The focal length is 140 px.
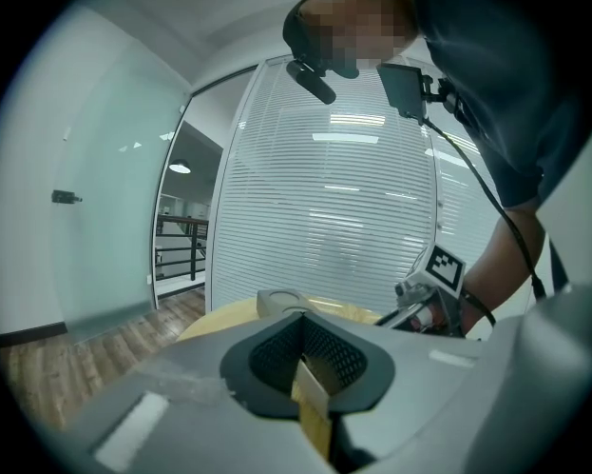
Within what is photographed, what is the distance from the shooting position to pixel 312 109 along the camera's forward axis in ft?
2.104

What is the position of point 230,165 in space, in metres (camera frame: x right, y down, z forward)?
(-0.380, -0.416, 0.737)

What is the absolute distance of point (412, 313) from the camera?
0.143 meters

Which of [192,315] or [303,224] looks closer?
[303,224]

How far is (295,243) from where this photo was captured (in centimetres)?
65.6

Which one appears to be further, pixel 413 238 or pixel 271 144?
pixel 271 144

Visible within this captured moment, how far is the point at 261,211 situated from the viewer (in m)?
0.696

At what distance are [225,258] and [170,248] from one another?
1.335 m

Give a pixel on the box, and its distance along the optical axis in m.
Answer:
[284,301], 0.309 m

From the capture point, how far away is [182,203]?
3391 mm

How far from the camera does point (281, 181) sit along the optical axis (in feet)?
2.216

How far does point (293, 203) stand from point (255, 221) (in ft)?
0.697

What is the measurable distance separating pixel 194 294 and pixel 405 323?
81.59 inches

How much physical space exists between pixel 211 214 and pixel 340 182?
27.81 inches

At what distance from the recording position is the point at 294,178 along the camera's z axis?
0.662 metres

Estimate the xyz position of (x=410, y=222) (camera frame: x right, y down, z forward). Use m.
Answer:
(0.501, -0.065, 0.531)

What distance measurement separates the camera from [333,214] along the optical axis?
0.618m

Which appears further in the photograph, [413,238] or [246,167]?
[246,167]
